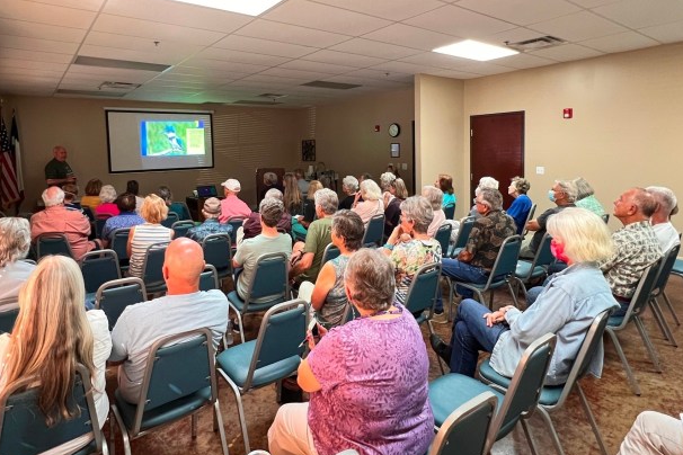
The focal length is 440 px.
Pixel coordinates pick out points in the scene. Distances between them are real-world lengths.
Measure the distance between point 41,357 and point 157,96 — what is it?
897cm

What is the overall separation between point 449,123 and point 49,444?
24.9ft

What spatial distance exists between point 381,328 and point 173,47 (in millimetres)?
4855

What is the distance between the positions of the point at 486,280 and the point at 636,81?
170 inches

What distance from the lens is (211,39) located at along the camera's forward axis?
483 cm

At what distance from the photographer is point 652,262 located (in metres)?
3.01

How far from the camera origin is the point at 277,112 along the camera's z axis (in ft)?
40.9

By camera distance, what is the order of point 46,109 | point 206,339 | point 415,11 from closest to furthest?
point 206,339
point 415,11
point 46,109

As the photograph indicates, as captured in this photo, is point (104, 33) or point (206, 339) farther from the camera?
point (104, 33)

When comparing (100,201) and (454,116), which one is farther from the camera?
(454,116)

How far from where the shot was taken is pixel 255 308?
3304 mm

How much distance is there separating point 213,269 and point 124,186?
8.39m

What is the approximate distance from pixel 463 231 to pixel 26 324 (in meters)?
4.20

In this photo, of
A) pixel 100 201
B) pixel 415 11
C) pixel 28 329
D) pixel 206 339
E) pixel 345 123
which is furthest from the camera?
pixel 345 123

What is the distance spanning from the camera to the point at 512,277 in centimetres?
401

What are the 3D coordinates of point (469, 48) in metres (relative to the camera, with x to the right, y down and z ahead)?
(1.63, -2.28, 5.64)

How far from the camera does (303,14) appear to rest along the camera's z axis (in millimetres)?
3983

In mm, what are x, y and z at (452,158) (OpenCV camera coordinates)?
(2034, -1278, 8157)

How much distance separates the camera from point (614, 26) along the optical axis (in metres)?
4.79

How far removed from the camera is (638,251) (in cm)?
319

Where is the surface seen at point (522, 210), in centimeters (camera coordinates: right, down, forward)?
(217, -21, 537)

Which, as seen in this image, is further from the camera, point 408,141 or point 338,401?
point 408,141

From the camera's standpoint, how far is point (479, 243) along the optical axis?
12.6 feet
